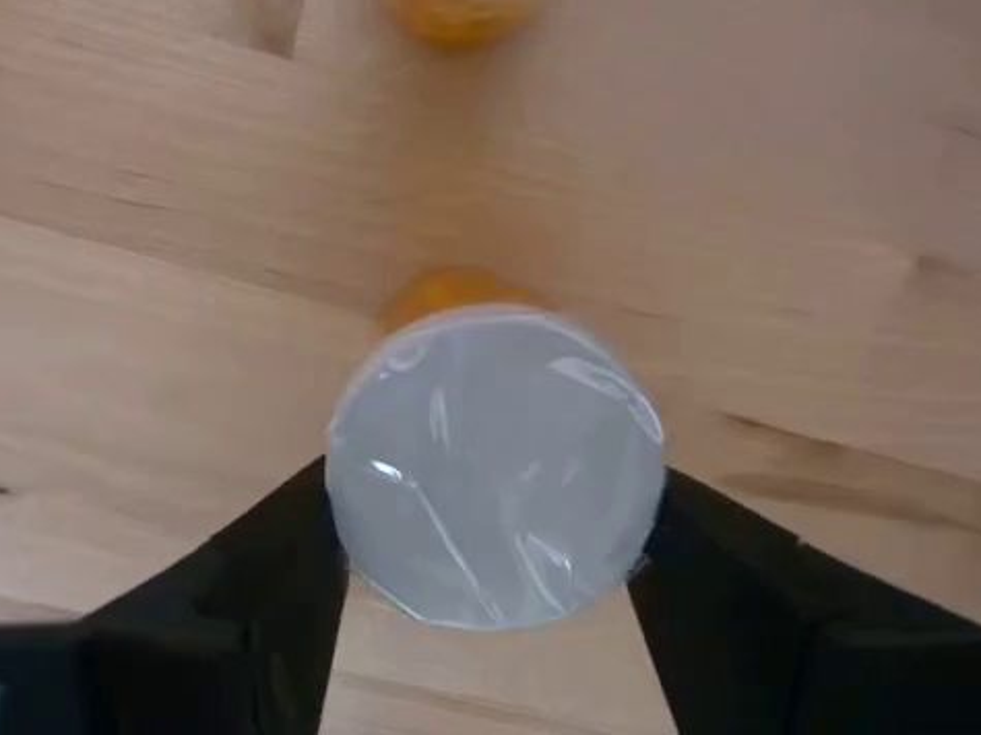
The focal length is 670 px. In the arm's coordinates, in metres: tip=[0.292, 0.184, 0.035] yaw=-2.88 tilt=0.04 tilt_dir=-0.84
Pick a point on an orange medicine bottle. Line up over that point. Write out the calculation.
Orange medicine bottle: pixel (498, 465)
Where the gripper would land: (487, 474)
Offset right in the image ≈ 0.000 m
Offset up in the image ≈ 0.012 m
Image right, in the arm's axes = (cos(yaw), sin(yaw)) = (cos(-2.88), sin(-2.88)) = (-0.966, -0.259)
Image up, in the arm's axes = (-sin(yaw), cos(yaw)) = (0.259, -0.966)
Move = offset right × image right + offset up × image up = 0.000 × (-0.966, -0.259) + 0.012 × (0.259, -0.966) = (0.003, -0.012) m
Goal = tip + move = (0.292, 0.184) + (0.003, -0.012) = (0.295, 0.172) m
Length of the move = √(0.003² + (-0.012)²) = 0.012 m
Already lined up (within 0.02 m)? 0.012 < 0.02, so yes
